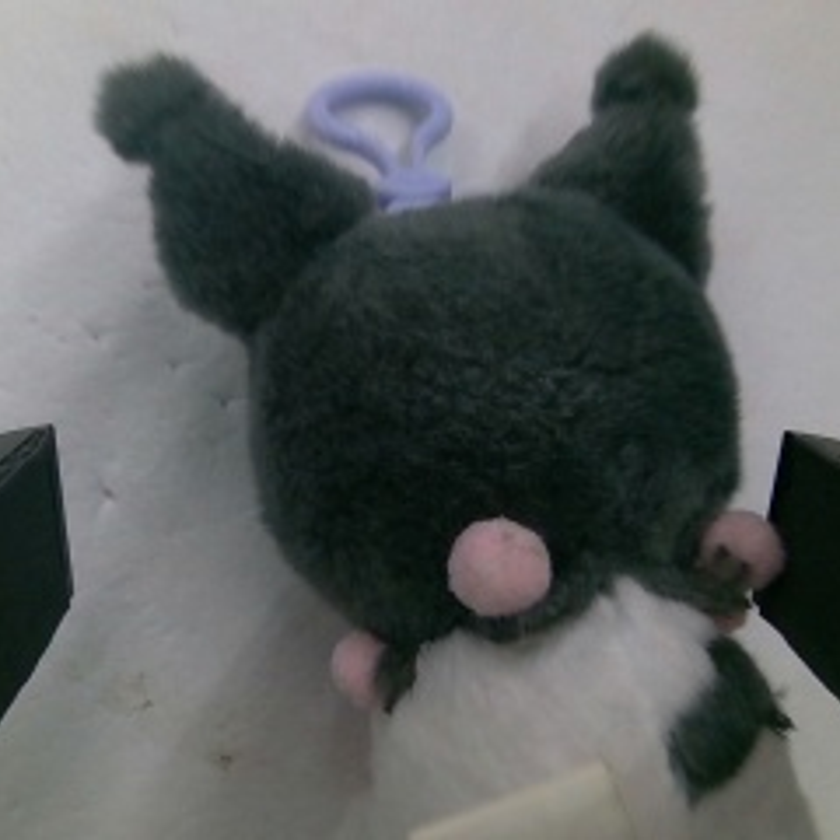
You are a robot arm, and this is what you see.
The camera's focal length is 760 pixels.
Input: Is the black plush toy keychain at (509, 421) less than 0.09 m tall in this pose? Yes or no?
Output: yes
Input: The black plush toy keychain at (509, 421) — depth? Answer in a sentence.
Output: Looking through the camera, the black plush toy keychain at (509, 421) is about 0.075 m away.
